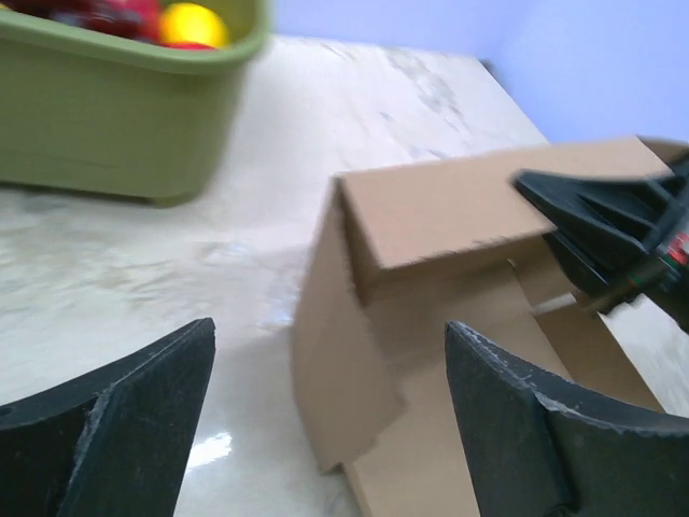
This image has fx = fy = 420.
Does the camera see the surface at 521,414 from a shorter distance than the surface at 290,312? Answer yes or no.
Answer:
yes
Which is farther out, the surface at 634,211 or the surface at 169,166?
Answer:
the surface at 169,166
The surface at 612,387 is how far from the camera?
Answer:
~39.4 cm
In this picture, how far from the camera is the surface at 454,275?
Answer:
~44.1 cm
